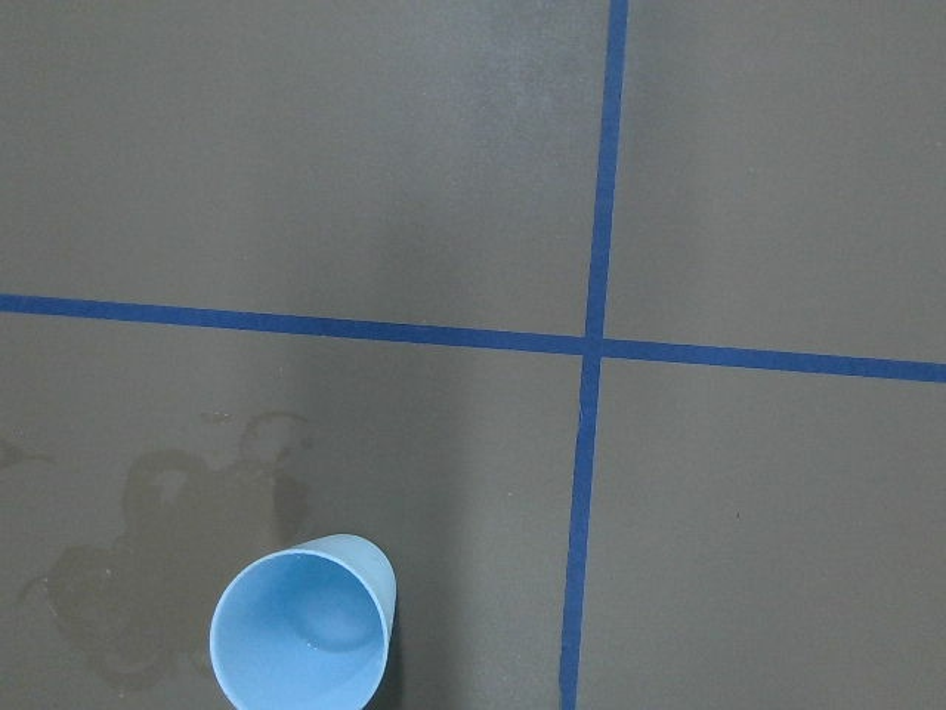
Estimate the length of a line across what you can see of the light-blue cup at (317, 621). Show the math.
Real size ≈ 7.7 cm
Edges: (212, 621), (393, 621)
Apparent size = 393 - 212 = 181 px
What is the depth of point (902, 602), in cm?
35.8
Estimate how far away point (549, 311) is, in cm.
37.4
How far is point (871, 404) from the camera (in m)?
0.36
